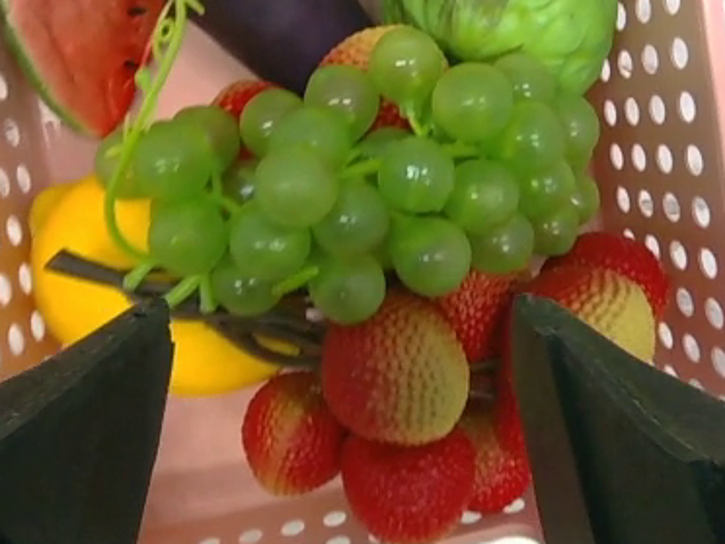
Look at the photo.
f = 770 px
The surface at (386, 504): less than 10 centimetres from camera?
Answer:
no
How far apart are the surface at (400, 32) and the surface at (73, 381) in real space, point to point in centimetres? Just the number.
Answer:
12.0
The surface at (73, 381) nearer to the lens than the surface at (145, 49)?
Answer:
yes
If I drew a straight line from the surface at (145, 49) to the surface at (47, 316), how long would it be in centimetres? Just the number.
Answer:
9.1
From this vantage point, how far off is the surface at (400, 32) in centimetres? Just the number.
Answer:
18.5
